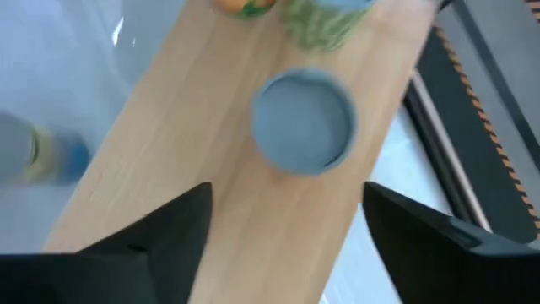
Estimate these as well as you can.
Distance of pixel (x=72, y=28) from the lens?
approximately 359 mm
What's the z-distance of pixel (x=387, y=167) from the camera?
approximately 376 mm
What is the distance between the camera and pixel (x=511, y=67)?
approximately 1366 mm
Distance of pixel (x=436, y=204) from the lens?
approximately 376 mm
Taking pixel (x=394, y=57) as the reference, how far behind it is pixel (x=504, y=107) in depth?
approximately 1098 mm
